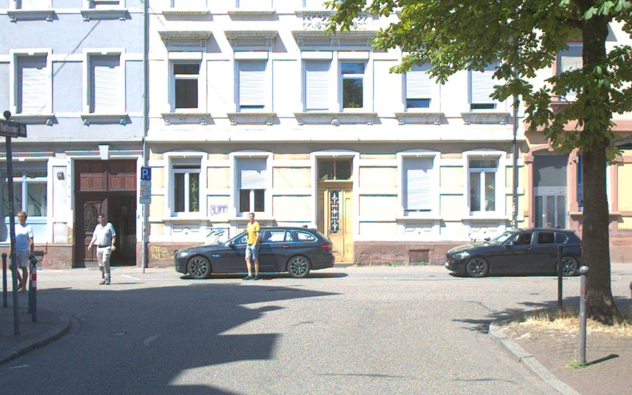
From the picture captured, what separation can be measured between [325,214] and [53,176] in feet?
32.4

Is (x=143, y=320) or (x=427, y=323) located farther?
(x=143, y=320)

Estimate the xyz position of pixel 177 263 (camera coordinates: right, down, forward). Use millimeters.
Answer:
(-4231, 1913, 23516)

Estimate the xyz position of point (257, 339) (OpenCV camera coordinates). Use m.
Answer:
(-0.79, 1.83, 10.42)

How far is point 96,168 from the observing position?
92.0ft

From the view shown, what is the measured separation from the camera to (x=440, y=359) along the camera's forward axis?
891cm

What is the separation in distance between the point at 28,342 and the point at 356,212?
1849cm

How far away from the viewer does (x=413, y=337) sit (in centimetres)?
1050

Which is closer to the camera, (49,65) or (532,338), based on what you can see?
(532,338)

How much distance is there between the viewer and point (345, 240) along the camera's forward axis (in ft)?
92.1

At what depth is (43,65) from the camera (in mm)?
28170

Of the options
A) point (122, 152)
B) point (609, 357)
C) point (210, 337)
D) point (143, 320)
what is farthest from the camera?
point (122, 152)

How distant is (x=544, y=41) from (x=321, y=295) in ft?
22.7

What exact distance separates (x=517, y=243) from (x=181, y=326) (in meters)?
15.2

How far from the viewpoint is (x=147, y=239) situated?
1092 inches

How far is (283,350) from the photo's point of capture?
951 centimetres

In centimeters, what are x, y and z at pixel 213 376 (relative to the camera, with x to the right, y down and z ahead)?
(-107, 177, 800)

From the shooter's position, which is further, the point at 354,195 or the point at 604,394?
the point at 354,195

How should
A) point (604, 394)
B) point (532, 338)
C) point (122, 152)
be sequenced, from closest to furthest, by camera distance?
point (604, 394) → point (532, 338) → point (122, 152)

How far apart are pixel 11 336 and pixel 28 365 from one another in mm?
1927

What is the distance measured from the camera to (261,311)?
45.0 ft

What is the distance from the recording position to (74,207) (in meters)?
27.8

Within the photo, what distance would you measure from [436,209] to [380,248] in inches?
94.4
